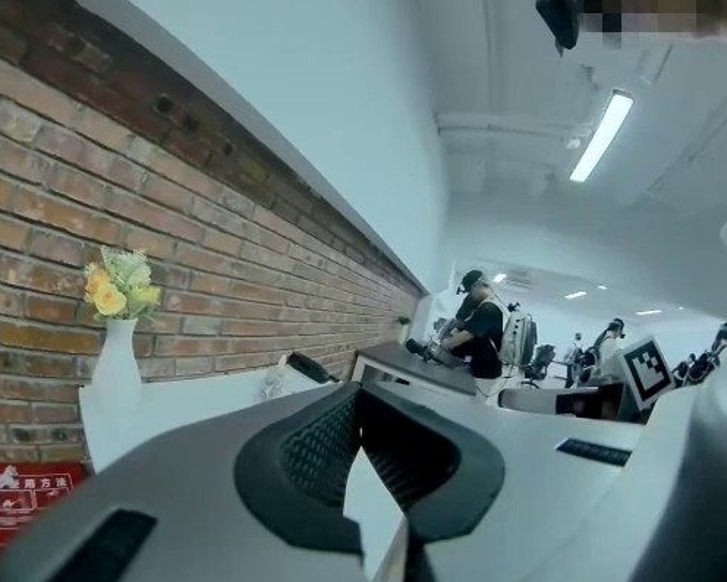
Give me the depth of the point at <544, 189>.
234.7 cm.
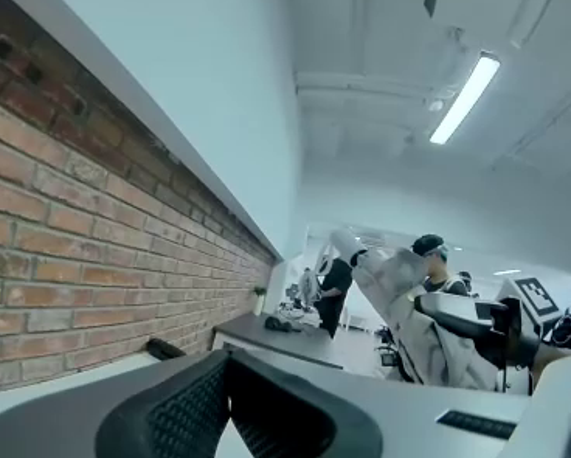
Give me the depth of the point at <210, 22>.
50.9 cm.
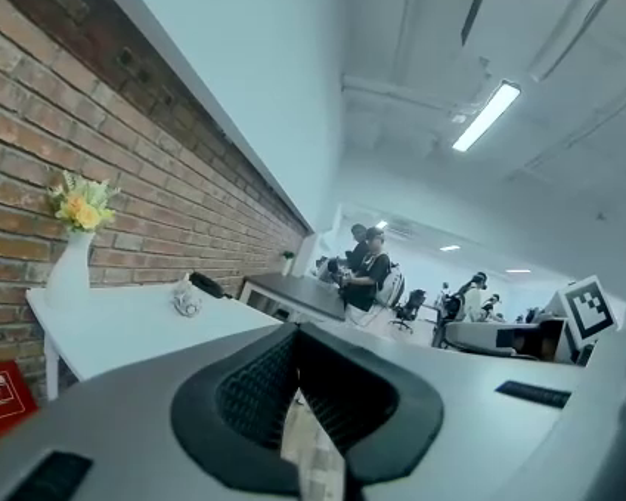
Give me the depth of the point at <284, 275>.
246.5 cm.
